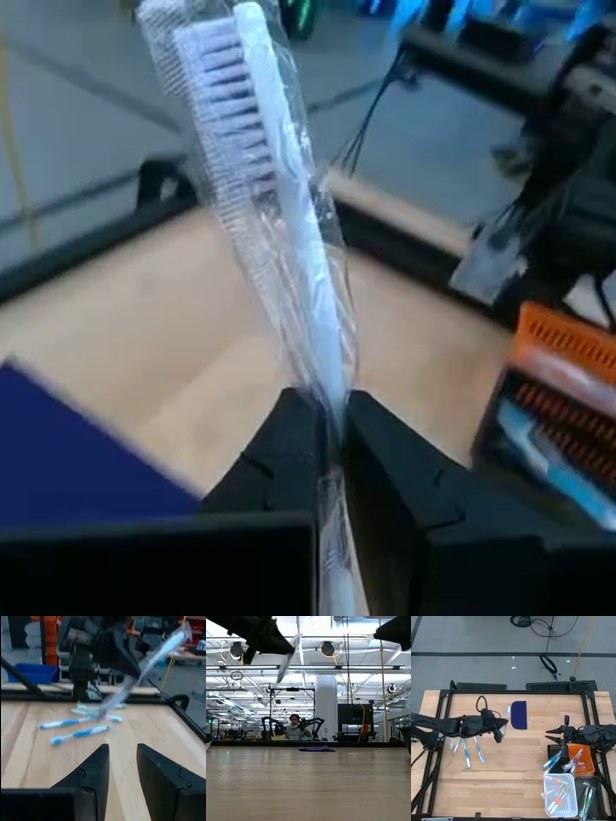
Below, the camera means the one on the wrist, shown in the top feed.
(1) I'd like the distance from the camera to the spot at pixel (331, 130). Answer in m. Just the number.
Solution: 3.214
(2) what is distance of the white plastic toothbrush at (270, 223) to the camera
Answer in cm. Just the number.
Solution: 9.3
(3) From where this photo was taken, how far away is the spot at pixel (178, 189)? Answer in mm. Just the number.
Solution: 598
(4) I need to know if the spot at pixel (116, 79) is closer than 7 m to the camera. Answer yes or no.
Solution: yes
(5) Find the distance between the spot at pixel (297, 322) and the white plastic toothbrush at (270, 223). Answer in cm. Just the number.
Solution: 1.8
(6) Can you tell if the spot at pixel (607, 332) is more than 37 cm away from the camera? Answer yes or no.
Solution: yes
